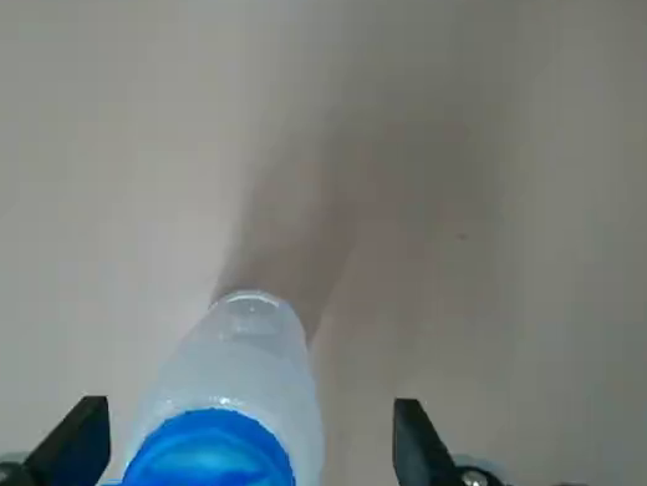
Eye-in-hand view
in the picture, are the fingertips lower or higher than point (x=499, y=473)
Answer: The fingertips are higher in the picture.
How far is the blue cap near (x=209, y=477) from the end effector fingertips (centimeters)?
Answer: Estimated at 2.6 cm.
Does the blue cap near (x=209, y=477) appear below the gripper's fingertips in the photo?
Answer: Yes.
